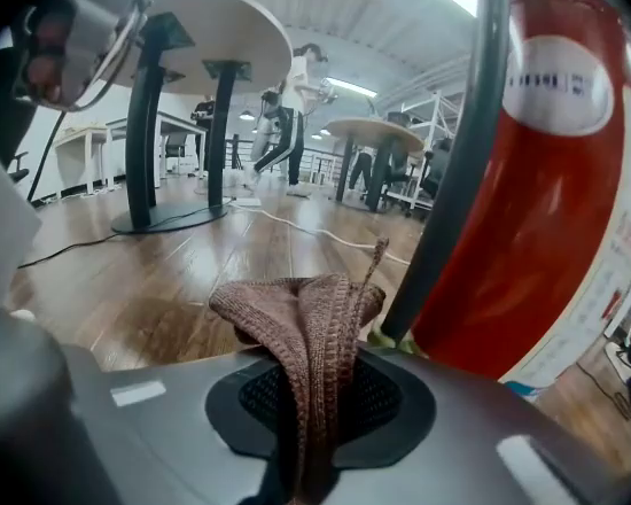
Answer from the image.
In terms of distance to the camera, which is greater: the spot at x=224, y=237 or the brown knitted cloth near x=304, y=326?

The spot at x=224, y=237, by depth.

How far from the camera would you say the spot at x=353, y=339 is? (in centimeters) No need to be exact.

8 centimeters.

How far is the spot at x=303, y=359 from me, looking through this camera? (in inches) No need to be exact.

3 inches from the camera.

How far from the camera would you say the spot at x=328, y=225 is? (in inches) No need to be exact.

It's roughly 32 inches from the lens.

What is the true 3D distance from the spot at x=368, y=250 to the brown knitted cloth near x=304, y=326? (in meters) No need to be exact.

Roughly 0.56 meters in a straight line.

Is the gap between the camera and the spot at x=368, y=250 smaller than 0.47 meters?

No

